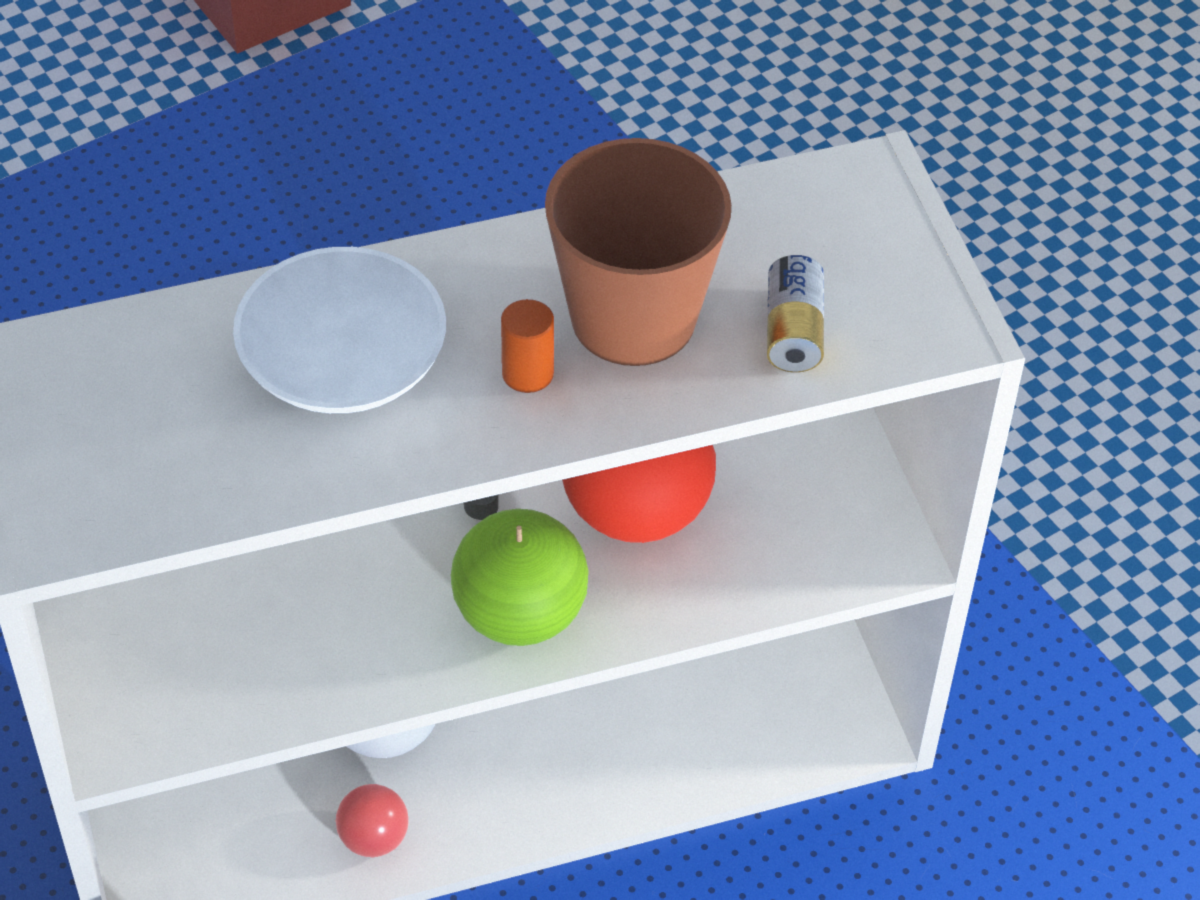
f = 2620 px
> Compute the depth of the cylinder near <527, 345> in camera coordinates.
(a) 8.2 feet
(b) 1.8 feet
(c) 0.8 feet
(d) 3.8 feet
d
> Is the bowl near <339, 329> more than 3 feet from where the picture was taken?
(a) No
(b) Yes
b
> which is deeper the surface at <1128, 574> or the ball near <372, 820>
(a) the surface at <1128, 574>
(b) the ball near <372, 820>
a
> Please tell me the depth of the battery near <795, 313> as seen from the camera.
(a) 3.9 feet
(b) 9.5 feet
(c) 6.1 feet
a
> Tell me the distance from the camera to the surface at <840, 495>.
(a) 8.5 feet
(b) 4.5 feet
b
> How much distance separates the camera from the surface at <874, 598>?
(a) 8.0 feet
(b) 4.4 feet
b
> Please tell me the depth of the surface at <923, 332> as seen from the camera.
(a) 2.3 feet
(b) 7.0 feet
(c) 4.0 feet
c
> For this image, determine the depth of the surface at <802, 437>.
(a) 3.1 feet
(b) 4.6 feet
b
